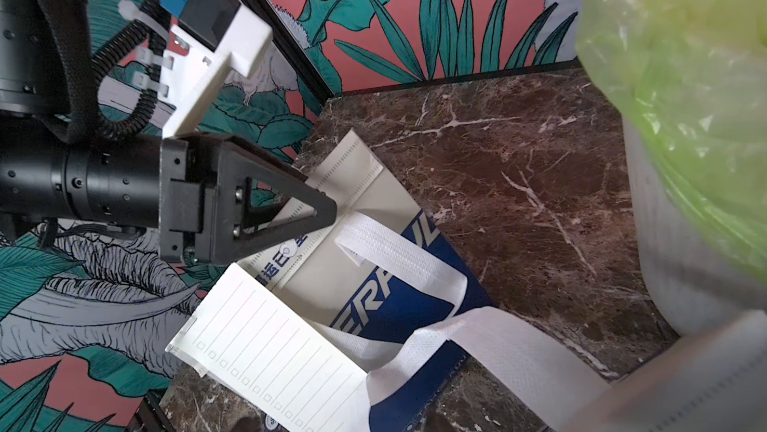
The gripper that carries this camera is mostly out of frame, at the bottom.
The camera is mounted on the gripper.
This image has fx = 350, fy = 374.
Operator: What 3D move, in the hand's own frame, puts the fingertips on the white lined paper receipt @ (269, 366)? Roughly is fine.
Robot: left by 5 centimetres, then down by 11 centimetres, then forward by 12 centimetres
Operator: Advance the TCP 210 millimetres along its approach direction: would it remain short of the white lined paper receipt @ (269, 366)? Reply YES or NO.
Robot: NO
